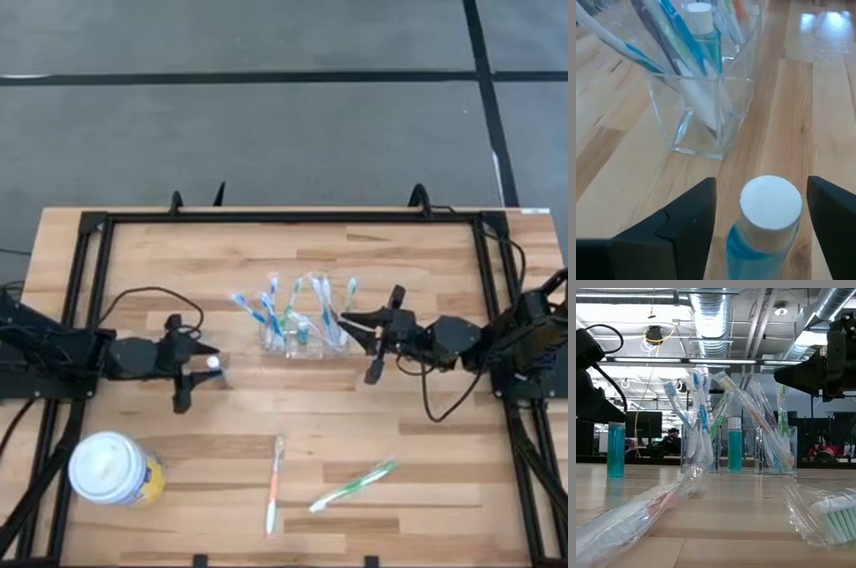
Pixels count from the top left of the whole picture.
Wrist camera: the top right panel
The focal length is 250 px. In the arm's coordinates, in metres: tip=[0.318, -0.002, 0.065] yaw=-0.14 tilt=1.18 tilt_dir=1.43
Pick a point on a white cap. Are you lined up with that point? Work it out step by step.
White cap: pixel (769, 209)
Spot straight below the gripper: (756, 260)
Gap right in the picture ~ 0.000 m
Gap up in the picture ~ -0.018 m (as if seen from straight overhead; perspective puts the point's pixel above the landing spot)
Picture right, in the arm's axes = (cos(yaw), sin(yaw)) = (cos(-0.14), sin(-0.14)) = (0.990, -0.140)
Picture up, in the arm's axes = (-sin(yaw), cos(yaw)) = (0.140, 0.990)
Move = gap right * picture right + gap up * picture up = 0.000 * (0.990, -0.140) + (-0.018) * (0.140, 0.990) = (-0.003, -0.018) m
Target = tip + move = (0.318, -0.002) + (-0.003, -0.018) = (0.315, -0.020) m
Length of the move = sqrt((-0.003)**2 + (-0.018)**2) = 0.018 m
Lined up (within 0.02 m)? 0.018 < 0.02, so yes
